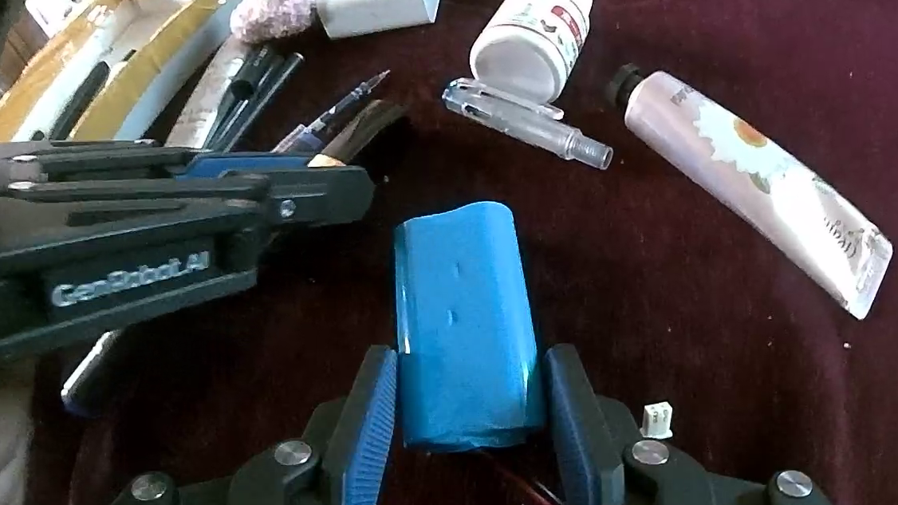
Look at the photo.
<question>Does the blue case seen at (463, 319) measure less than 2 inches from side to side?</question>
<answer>Yes.</answer>
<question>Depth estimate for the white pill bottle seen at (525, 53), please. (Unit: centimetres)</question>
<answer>Approximately 15.8 centimetres.</answer>
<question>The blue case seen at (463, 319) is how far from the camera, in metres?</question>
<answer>Approximately 0.120 metres.</answer>
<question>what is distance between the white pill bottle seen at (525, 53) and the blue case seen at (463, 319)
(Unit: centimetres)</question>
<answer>Approximately 9.3 centimetres.</answer>
